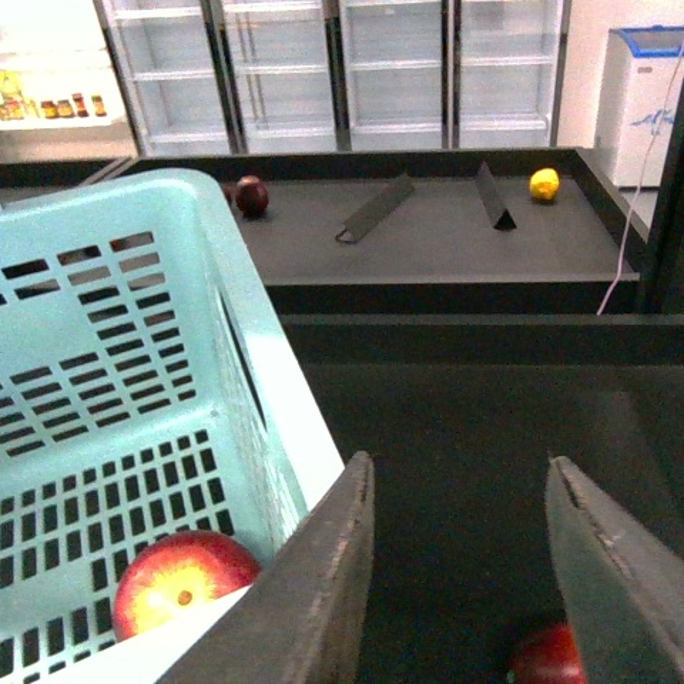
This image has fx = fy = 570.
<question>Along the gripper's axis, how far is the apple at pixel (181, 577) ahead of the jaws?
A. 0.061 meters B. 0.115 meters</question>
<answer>B</answer>
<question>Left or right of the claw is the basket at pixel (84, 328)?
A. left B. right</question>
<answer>A</answer>
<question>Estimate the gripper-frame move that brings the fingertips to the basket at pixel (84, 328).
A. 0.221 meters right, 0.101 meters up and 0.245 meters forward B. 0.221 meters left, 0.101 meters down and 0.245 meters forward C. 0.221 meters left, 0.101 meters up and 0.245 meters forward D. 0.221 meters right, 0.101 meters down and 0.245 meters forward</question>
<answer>B</answer>
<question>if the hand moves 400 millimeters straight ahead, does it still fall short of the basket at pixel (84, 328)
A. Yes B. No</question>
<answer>B</answer>
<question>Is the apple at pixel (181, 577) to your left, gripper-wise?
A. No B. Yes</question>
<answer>B</answer>
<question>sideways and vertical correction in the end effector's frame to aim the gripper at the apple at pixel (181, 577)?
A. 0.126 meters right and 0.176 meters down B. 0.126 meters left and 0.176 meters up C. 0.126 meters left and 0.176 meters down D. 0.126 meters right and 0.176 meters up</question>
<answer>C</answer>
